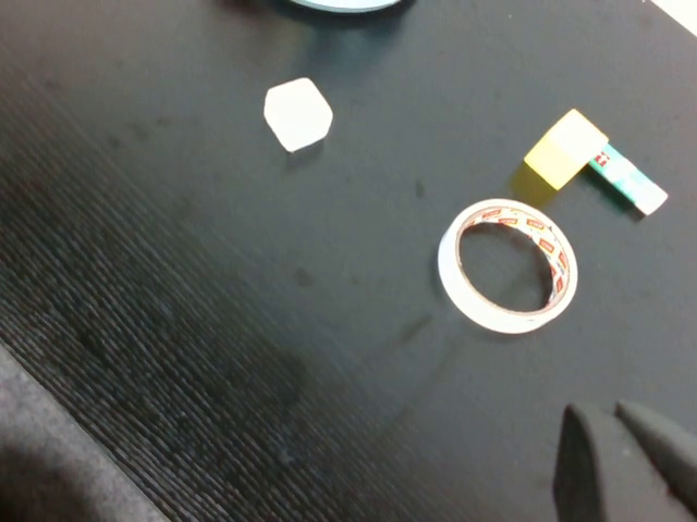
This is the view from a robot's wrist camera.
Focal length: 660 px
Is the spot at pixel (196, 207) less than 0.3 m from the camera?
no
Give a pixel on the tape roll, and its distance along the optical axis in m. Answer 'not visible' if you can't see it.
(509, 264), 0.48 m
